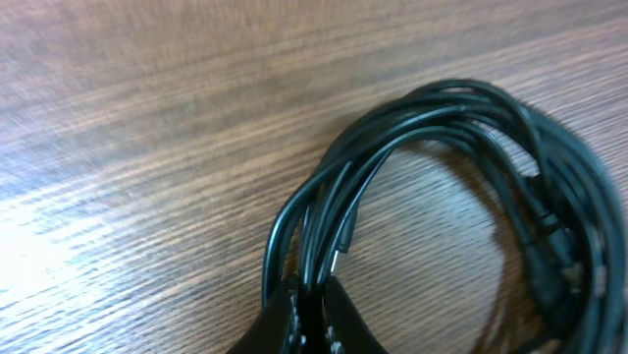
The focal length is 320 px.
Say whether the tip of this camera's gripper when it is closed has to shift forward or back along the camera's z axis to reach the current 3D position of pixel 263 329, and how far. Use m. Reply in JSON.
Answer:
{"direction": "back", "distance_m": 0.034}

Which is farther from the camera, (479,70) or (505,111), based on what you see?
(479,70)

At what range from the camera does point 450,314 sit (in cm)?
12.1

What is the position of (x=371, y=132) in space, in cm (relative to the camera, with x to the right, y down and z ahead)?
(1.9, -1.6, 10.8)

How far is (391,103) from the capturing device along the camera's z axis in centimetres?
11.5

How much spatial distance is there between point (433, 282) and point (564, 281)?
0.159 ft

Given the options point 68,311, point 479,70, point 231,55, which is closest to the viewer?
point 68,311

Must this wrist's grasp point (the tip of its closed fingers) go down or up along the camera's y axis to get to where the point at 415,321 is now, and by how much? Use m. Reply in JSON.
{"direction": "down", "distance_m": 0.019}

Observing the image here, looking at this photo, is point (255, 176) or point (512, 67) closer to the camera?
point (255, 176)

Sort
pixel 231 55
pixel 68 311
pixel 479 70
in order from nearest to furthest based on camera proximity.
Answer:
pixel 68 311 < pixel 231 55 < pixel 479 70

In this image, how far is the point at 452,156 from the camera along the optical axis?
0.423ft

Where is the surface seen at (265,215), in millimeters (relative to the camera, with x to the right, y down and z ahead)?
(-17, 13, 111)

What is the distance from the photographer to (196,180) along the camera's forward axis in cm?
10.7

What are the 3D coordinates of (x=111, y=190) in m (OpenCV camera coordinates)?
(-0.065, 0.004, 0.101)

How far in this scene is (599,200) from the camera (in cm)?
11.4

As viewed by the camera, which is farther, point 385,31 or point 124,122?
point 385,31

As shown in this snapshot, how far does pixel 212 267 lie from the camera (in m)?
0.105

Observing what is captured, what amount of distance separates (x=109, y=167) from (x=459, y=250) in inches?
5.11

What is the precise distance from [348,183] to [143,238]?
0.068 meters

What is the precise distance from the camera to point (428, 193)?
0.411ft

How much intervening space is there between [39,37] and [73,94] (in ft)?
0.070

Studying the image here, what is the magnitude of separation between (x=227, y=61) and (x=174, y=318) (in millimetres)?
89

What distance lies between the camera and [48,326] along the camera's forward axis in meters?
0.093

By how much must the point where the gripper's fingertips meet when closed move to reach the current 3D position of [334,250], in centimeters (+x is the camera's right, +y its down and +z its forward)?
(0.7, -1.1, 0.4)

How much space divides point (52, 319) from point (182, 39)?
0.320ft

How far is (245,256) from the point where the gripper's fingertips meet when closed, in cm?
2.6

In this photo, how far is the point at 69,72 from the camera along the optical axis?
10.3 centimetres
